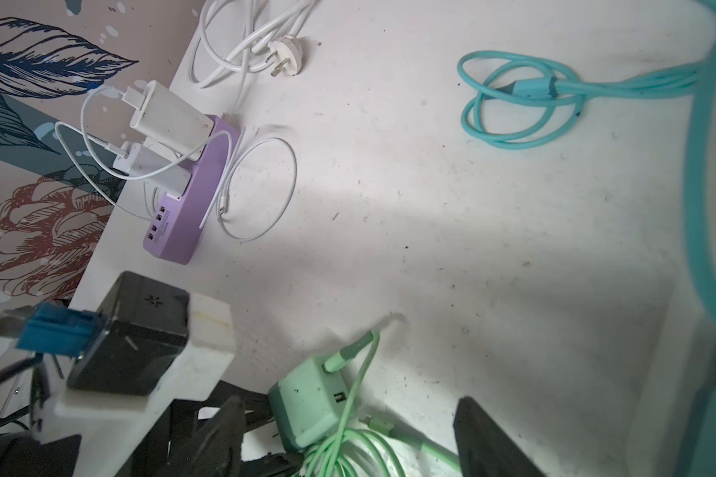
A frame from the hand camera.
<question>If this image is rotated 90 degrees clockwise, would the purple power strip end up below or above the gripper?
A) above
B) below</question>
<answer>A) above</answer>
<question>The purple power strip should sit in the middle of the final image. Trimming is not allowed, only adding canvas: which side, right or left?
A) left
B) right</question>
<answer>A) left</answer>
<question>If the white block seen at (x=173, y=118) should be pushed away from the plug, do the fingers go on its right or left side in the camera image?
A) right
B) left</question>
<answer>A) right</answer>
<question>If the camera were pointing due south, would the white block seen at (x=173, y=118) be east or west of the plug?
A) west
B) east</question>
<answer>B) east</answer>
